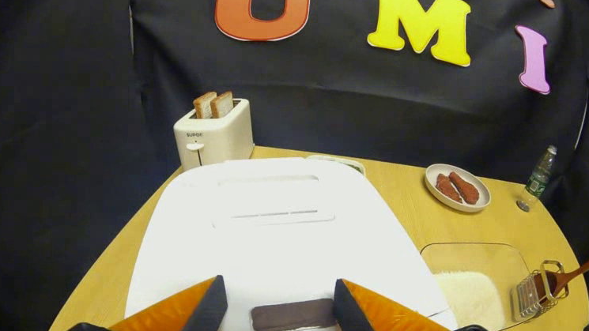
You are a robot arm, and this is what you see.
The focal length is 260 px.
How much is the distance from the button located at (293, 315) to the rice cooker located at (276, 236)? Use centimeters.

about 7.7 centimeters

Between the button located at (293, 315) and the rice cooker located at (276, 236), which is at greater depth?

the rice cooker

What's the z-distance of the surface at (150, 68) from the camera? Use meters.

about 0.635 meters

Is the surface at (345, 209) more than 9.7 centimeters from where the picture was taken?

yes

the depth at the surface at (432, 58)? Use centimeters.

about 57.9 centimeters

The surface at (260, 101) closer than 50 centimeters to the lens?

no

